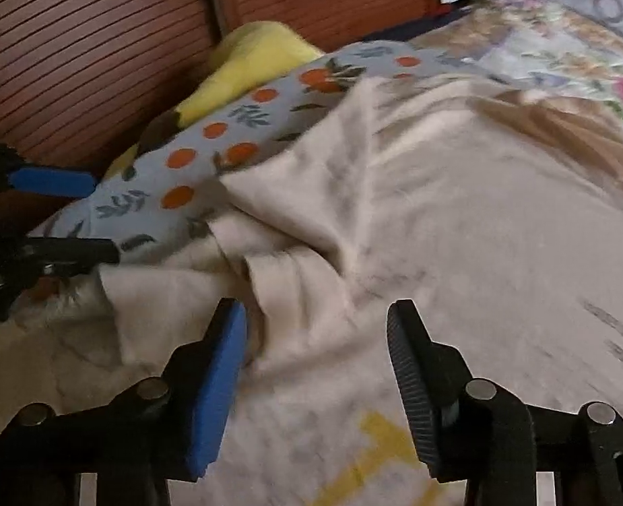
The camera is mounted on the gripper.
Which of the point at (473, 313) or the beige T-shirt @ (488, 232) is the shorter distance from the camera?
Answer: The point at (473, 313).
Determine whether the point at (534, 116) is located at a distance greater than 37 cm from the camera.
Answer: No.
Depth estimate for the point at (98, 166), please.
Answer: 70.1 cm.
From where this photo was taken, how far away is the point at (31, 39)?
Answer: 48.9 cm.
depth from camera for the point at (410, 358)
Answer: 9.7 cm.
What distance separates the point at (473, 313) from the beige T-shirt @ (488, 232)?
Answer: 5.1 cm.
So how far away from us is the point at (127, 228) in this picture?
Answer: 24.8 cm.
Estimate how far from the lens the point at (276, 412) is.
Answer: 16.4 cm.
